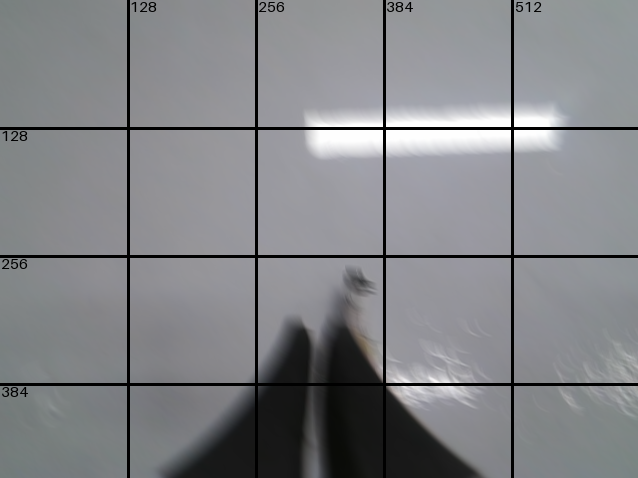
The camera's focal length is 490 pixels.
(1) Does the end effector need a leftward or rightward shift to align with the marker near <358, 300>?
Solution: From what I can see, right.
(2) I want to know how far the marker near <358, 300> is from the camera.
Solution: It's about 349 mm away.
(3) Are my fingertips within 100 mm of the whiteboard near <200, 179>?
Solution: no
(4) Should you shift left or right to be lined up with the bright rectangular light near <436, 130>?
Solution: The bright rectangular light near <436, 130>? right.
